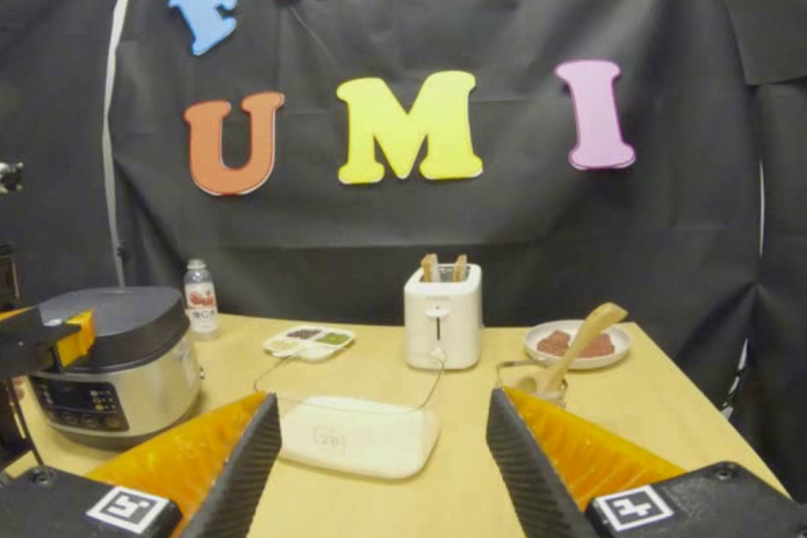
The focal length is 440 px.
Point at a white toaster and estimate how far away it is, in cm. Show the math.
Location: (442, 314)
Edge pixels: (405, 318), (481, 316)
Apparent size = √((481 − 405)² + (318 − 316)²) = 76 px
True size ≈ 13.1 cm
Distance = focal length × true size / apparent size = 440 × 13.1 / 76 = 75.8 cm
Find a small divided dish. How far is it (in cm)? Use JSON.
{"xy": [309, 343], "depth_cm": 86.5}
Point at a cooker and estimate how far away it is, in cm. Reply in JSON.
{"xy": [116, 368], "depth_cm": 42.6}
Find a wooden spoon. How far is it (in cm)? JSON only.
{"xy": [584, 334], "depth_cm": 45.2}
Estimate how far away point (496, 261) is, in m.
1.029
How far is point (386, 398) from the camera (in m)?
0.635
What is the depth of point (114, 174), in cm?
119.8
